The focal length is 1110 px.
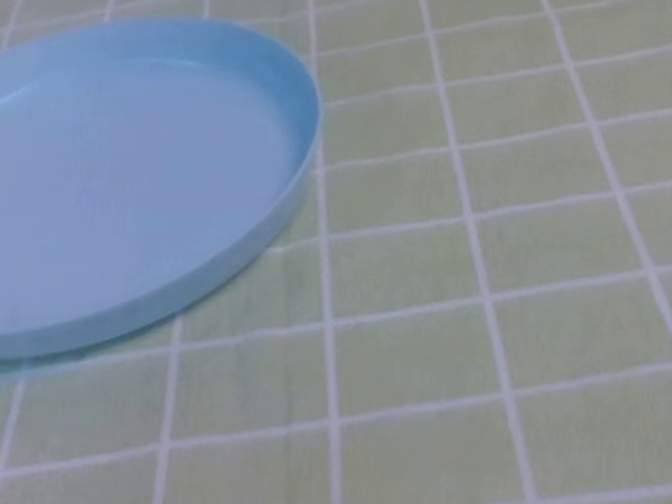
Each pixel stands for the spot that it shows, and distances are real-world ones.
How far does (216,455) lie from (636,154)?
177 mm

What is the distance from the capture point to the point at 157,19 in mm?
458

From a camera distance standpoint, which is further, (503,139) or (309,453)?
(503,139)

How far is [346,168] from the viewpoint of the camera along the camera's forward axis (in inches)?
15.35

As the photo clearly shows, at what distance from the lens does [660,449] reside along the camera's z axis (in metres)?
0.28

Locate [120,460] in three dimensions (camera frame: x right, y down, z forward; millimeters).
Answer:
(-59, 57, 301)

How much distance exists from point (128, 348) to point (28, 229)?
0.254ft

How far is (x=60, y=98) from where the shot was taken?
0.45 metres

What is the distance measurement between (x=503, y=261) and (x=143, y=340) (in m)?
0.11

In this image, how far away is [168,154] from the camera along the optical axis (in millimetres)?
409

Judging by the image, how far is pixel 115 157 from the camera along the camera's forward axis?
0.41m

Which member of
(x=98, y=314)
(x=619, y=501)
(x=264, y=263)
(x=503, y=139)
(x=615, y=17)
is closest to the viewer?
(x=619, y=501)

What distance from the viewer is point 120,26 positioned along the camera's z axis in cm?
46.1

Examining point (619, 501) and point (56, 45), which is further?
point (56, 45)

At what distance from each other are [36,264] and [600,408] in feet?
0.62

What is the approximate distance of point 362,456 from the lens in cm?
29.2

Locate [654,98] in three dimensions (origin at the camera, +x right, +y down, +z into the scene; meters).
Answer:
(0.113, -0.054, 0.399)

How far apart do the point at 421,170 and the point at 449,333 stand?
80mm

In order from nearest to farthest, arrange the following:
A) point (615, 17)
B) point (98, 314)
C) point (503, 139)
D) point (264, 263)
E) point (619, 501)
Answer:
point (619, 501) < point (98, 314) < point (264, 263) < point (503, 139) < point (615, 17)

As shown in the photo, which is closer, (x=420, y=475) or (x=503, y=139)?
(x=420, y=475)

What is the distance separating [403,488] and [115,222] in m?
0.15

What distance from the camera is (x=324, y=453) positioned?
295 millimetres

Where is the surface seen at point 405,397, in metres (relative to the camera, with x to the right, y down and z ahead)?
(0.019, 0.040, 0.306)
